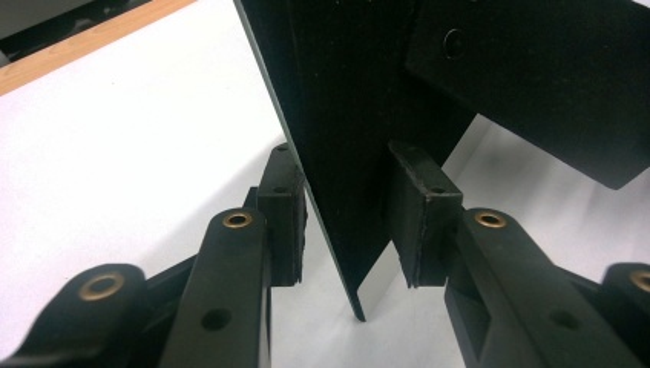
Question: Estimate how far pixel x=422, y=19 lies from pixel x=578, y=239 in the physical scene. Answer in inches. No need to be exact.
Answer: Roughly 5 in in a straight line.

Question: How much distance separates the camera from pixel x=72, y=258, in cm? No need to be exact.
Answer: I'd estimate 16 cm.

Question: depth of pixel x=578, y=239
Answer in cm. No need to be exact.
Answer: I'd estimate 16 cm.

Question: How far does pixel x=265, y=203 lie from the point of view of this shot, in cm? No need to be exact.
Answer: It's roughly 8 cm from the lens.

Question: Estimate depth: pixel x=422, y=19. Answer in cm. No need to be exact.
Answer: It's roughly 9 cm from the lens.

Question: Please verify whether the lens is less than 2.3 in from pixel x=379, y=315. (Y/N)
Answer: N

